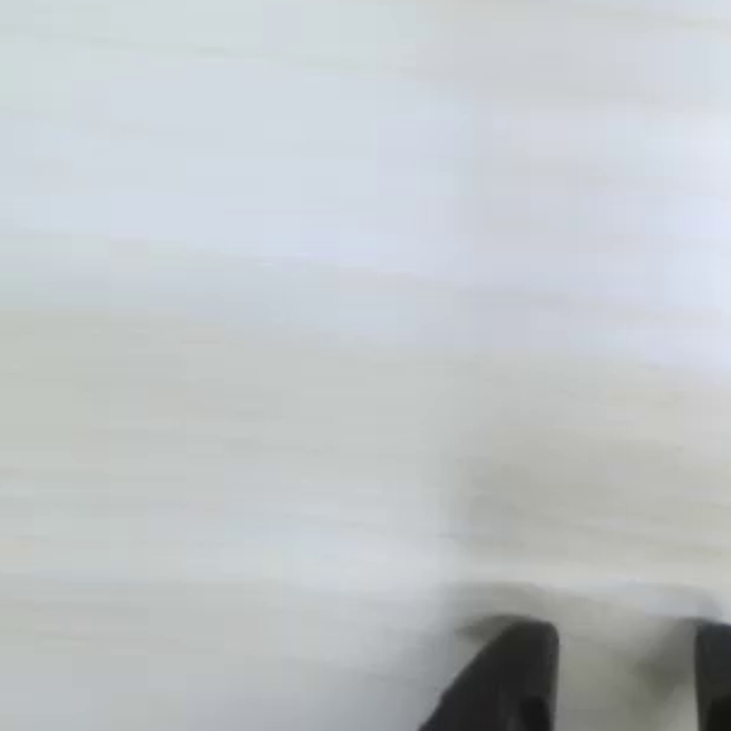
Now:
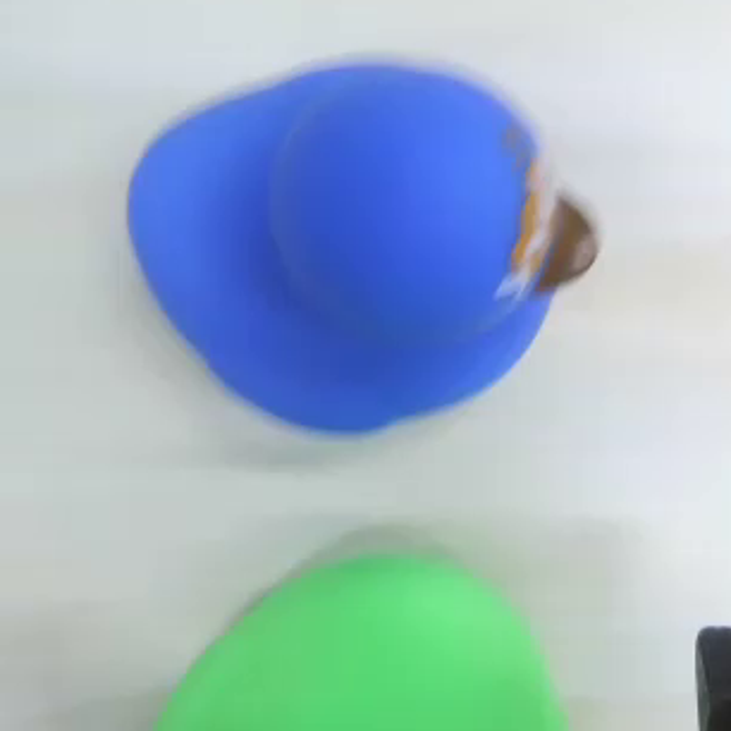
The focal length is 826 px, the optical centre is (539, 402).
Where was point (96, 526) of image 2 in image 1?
out of view
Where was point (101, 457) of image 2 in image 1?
out of view
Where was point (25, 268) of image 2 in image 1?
out of view
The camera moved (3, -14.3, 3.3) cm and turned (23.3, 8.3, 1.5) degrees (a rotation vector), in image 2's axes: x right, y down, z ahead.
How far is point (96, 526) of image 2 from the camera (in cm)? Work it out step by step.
Match in image 1: out of view, so can't triangulate
Depth: about 12.5 cm
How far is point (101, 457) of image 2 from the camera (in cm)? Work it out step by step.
Match in image 1: out of view, so can't triangulate
Depth: about 12.5 cm
